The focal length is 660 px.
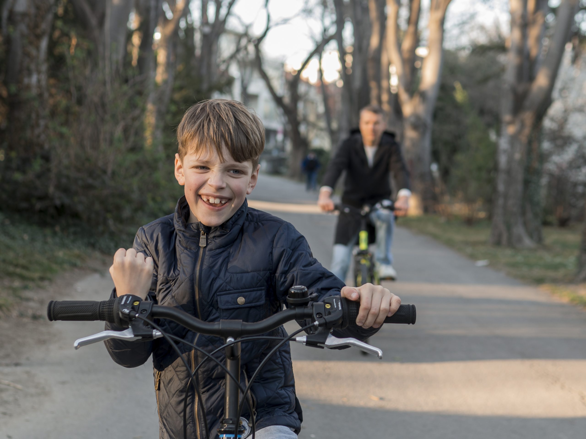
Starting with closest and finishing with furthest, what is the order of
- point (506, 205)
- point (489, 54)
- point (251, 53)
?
point (506, 205) < point (489, 54) < point (251, 53)

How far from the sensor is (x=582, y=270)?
952 centimetres

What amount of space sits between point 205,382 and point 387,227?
4.45 meters

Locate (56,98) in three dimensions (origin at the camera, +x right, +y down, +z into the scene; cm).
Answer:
(-383, -196, 1073)

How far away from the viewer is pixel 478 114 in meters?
31.5

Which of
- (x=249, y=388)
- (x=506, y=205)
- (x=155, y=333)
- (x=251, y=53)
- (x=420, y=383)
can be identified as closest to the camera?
(x=155, y=333)

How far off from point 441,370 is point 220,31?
21.3m

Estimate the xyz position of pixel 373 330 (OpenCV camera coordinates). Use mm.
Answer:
(256, 353, 2113)

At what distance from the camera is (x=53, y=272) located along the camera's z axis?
26.1 feet

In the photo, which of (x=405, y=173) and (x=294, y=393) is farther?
(x=405, y=173)

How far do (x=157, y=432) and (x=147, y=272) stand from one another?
2.47 m

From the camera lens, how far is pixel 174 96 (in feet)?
52.5

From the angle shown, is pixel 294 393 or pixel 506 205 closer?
pixel 294 393

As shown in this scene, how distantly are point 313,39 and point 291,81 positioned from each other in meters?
4.81

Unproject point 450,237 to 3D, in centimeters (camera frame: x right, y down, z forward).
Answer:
(369, 42, 1555)

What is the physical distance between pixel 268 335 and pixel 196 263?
0.36 metres

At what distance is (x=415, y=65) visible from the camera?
81.1 feet

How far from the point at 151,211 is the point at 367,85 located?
16.1 m

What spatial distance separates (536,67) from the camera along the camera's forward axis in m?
13.7

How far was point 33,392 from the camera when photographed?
15.2 ft

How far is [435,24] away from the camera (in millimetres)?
18297

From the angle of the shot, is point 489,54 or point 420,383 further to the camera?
point 489,54

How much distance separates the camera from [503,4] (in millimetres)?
22891
